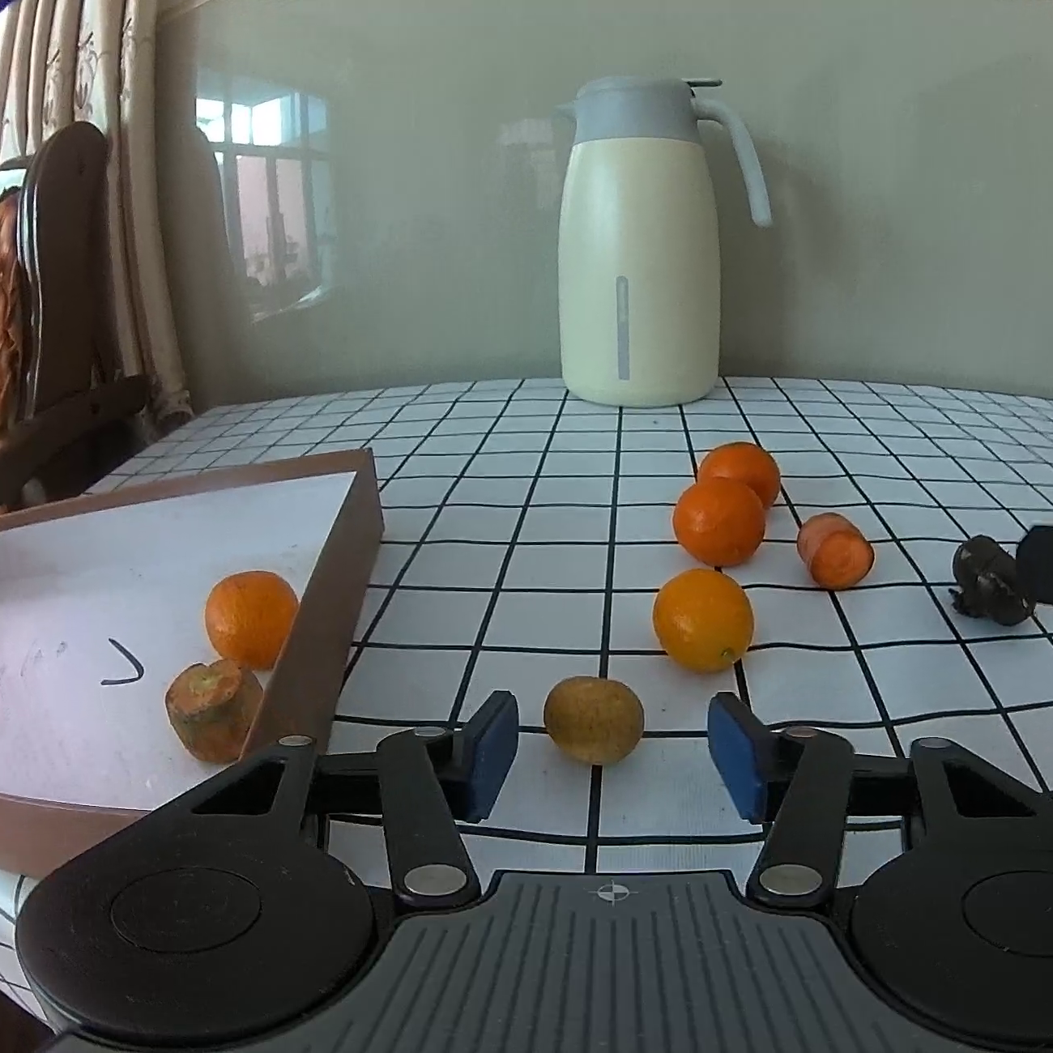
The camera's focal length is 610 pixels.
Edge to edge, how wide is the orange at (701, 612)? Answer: 3 centimetres
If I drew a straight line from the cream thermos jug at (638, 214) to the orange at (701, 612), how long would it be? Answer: 34 centimetres
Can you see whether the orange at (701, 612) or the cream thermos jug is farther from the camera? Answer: The cream thermos jug
